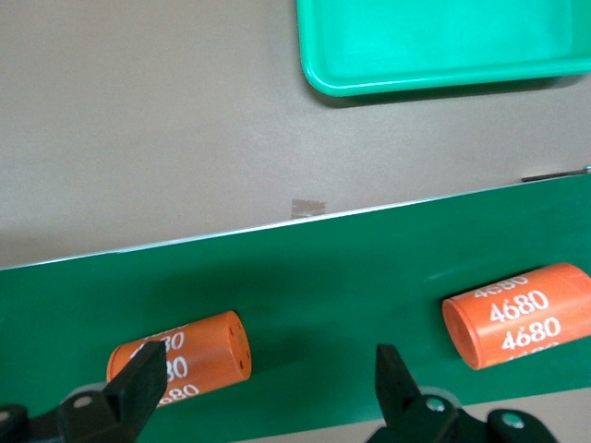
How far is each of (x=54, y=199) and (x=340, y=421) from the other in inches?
11.92

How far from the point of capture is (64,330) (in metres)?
0.250

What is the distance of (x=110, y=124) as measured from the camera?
31.1cm

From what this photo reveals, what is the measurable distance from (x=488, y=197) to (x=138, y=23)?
12.44 inches

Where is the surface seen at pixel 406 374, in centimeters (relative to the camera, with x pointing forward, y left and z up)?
(12.3, -3.8, -5.2)

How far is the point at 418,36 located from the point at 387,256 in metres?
0.197

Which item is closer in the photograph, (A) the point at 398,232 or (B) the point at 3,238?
(A) the point at 398,232

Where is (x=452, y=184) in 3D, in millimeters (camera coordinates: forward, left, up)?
(311, -136, 34)

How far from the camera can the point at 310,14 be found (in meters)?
0.281

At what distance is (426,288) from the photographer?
0.246m

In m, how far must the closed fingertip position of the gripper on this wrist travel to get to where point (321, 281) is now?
0.090

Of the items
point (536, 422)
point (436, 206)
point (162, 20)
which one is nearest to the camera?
point (536, 422)

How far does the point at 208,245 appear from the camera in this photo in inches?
9.68

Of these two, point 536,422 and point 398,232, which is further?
point 398,232

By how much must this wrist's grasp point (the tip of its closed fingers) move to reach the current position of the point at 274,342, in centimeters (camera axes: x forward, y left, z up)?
(8.6, 0.5, -2.4)

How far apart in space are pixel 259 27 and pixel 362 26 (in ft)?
0.291

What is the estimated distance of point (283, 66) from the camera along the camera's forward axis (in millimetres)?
307

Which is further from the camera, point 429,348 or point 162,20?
point 162,20

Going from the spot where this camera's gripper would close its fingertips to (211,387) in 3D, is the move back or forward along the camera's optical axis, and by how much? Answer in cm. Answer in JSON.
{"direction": "forward", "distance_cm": 5.6}

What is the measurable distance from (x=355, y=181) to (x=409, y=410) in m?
0.229

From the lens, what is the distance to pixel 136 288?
248 millimetres

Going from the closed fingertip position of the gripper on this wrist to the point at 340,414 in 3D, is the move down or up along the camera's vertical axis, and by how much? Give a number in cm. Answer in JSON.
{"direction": "down", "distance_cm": 7.7}

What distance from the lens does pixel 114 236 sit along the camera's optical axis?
1.042ft

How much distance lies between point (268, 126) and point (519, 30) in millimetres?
230

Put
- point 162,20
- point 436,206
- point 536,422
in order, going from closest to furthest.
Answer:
1. point 536,422
2. point 436,206
3. point 162,20

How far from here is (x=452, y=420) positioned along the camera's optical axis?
0.320ft

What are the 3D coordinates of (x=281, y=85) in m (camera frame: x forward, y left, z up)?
(0.308, 0.014, 0.119)
